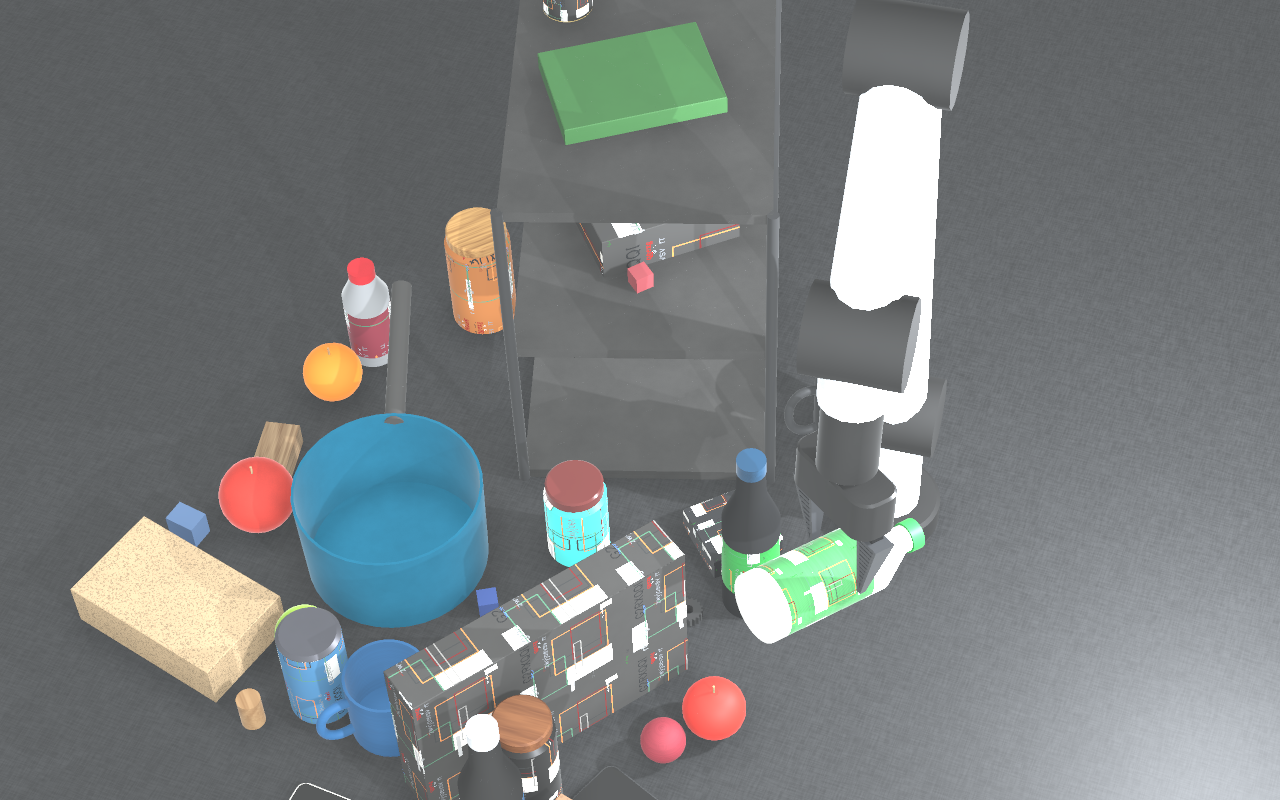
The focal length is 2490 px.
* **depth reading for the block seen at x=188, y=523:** 8.8 feet
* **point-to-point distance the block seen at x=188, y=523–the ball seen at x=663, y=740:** 1.9 feet
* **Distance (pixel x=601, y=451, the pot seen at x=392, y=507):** 0.8 feet
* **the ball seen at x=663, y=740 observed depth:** 8.1 feet
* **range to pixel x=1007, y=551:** 8.7 feet
